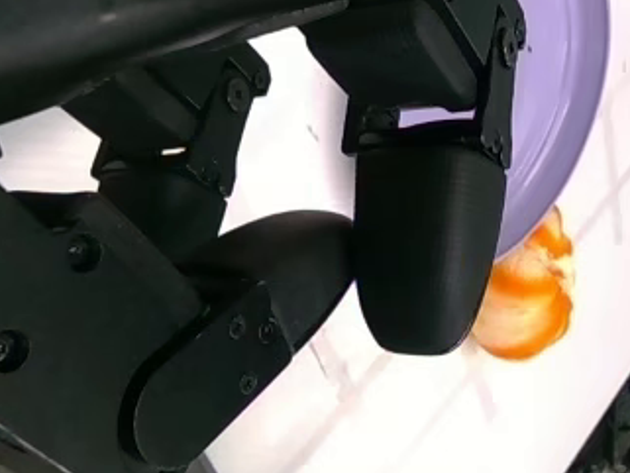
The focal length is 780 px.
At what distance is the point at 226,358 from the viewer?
0.346 ft

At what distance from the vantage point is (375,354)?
1.445ft

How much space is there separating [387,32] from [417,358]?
37.3 cm

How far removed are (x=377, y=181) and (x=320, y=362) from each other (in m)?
0.282

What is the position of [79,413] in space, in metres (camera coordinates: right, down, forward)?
(-0.026, 0.019, 0.091)

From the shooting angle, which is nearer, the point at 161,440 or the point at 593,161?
the point at 161,440

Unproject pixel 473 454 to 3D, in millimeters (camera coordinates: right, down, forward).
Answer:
(118, 160, 574)

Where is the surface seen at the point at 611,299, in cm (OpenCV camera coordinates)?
(25.6, 5.5, 65.1)

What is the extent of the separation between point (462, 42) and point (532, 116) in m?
0.337

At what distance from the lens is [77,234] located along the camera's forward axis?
9.0cm

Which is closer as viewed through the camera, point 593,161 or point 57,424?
point 57,424

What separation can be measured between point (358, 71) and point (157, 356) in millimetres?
59

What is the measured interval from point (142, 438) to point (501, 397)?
0.512 metres

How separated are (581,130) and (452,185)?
14.36 inches

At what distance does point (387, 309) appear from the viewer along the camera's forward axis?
137 millimetres

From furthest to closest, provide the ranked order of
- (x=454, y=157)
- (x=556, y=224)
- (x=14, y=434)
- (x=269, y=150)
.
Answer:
(x=556, y=224)
(x=269, y=150)
(x=454, y=157)
(x=14, y=434)

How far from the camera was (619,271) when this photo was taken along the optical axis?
64.4 cm

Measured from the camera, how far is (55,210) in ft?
0.299

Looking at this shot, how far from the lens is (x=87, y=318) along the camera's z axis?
90 millimetres

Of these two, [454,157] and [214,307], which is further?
[454,157]

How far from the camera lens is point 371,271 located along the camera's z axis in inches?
5.38

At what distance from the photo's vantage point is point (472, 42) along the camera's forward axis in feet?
0.425

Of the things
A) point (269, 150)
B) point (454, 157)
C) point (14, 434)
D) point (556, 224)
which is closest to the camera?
point (14, 434)
